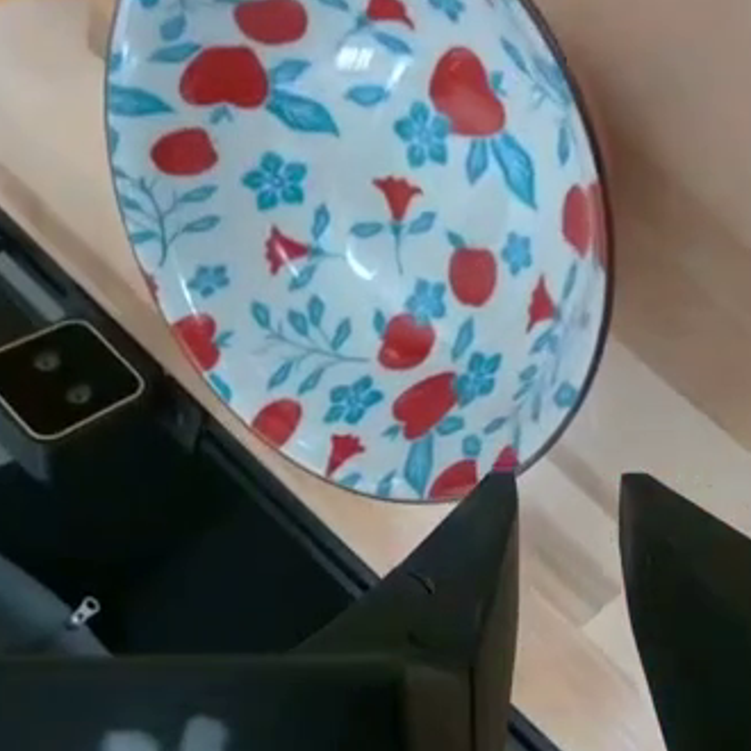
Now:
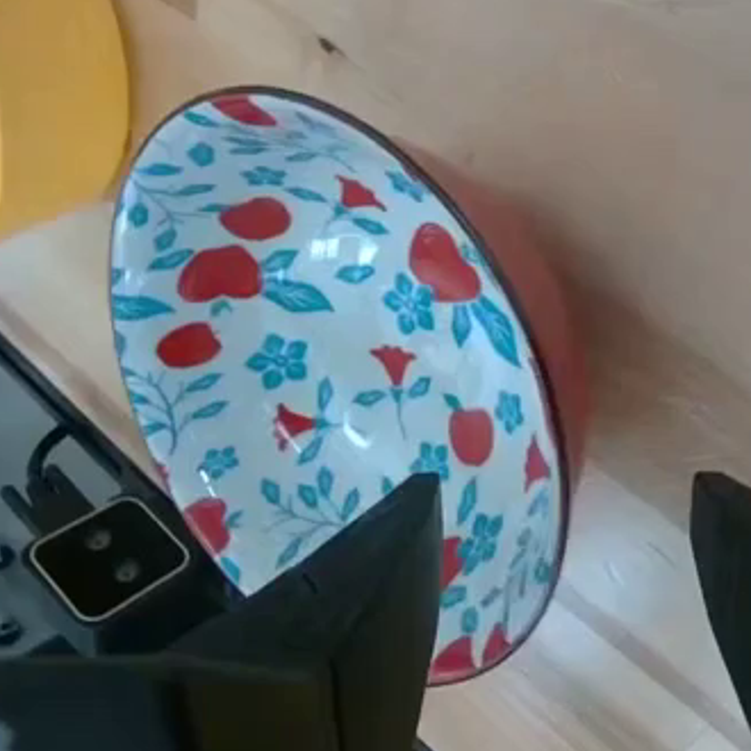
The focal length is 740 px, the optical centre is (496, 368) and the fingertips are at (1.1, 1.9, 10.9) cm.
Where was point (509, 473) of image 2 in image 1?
[510, 314]
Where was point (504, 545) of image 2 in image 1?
[503, 380]
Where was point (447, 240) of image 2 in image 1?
[476, 67]
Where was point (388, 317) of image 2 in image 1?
[396, 147]
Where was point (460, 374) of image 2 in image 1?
[468, 212]
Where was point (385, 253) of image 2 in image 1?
[403, 77]
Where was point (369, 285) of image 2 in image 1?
[381, 110]
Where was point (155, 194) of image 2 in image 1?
out of view
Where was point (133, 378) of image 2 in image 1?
[123, 180]
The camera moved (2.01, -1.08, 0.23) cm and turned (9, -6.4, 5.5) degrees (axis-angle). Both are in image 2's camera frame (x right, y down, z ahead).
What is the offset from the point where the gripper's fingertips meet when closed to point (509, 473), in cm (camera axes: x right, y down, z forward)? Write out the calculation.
In image 1: (510, 314)
Lens distortion: small
Without the rotation = (510, 314) rotated by (-9, 6.4, -5.5) degrees = (594, 425)
Parallax in x = 594 − 509 = 85 px
Pixels from centre = 594 − 496 = 98 px
Depth = (focal length × move right − pixels from centre × move ahead) ÷ parallax = (740 × 2.01 − 98 × 0.23) ÷ 85 = (1487.4 − 22.54) ÷ 85 = 1464.86 ÷ 85 = 17.2 cm
Right of the camera = (x − centre x) × depth ÷ focal length = (509 − 496) × 17.2 ÷ 740 = 0.3 cm
Down from the camera = (y − centre y) × depth ÷ focal length = (473 − 368) × 17.2 ÷ 740 = 2.4 cm
Offset = (right, down, depth) − fingertips = (0.3, 2.4, 17.2) − (1.1, 1.9, 10.9) = (-0.8, 0.5, 6.3) cm
Would the fingertips close on that exact spot? no
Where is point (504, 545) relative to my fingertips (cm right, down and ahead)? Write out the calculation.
In image 1: (503, 380)
Lens distortion: small
Without the rotation = (503, 380) rotated by (-9, 6.4, -5.5) degrees = (594, 493)
Parallax in x = 594 − 504 = 90 px
Pixels from centre = 594 − 496 = 98 px
Depth = (focal length × move right − pixels from centre × move ahead) ÷ parallax = (740 × 2.01 − 98 × 0.23) ÷ 90 = (1487.4 − 22.54) ÷ 90 = 1464.86 ÷ 90 = 16.3 cm
Right of the camera = (x − centre x) × depth ÷ focal length = (504 − 496) × 16.3 ÷ 740 = 0.2 cm
Down from the camera = (y − centre y) × depth ÷ focal length = (545 − 368) × 16.3 ÷ 740 = 3.9 cm
Offset = (right, down, depth) − fingertips = (0.2, 3.9, 16.3) − (1.1, 1.9, 10.9) = (-0.9, 2.0, 5.4) cm
Would the fingertips close on that exact spot? no
